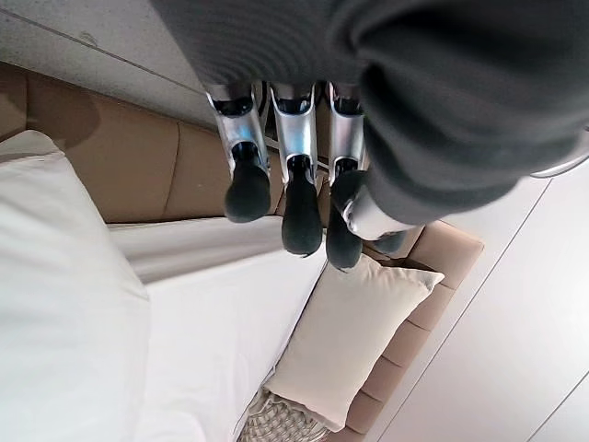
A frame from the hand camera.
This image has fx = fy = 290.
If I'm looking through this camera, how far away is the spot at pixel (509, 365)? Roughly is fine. 102cm
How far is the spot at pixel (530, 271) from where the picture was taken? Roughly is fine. 98cm
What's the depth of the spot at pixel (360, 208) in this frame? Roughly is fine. 10cm
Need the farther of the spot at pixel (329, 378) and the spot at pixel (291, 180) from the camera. the spot at pixel (329, 378)
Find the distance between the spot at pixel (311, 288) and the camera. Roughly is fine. 93cm
